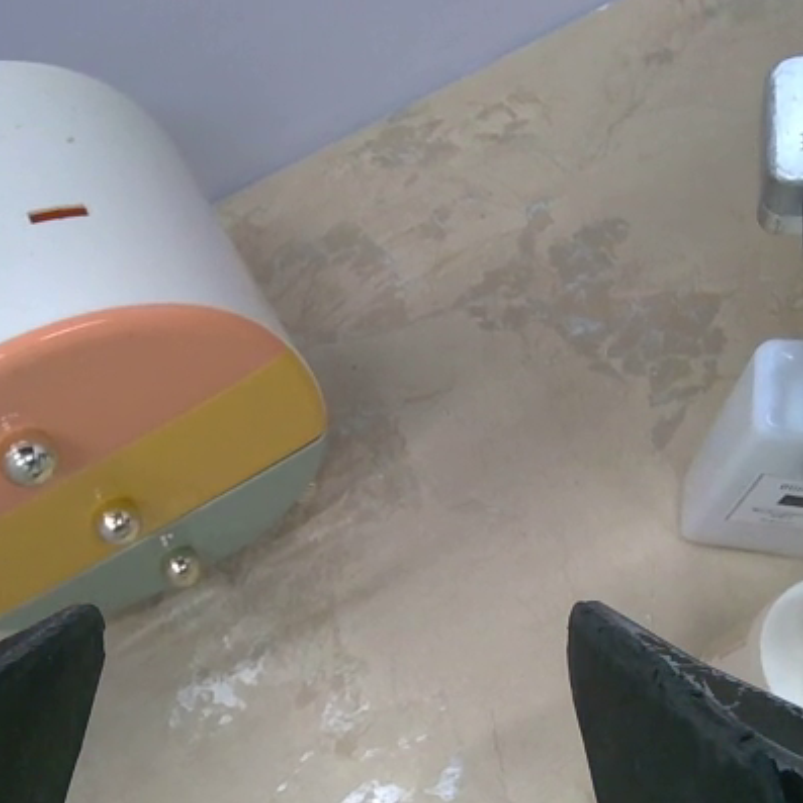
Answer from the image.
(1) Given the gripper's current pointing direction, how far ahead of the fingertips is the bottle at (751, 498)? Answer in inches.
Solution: 6.7 in
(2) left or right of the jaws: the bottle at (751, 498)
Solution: Right
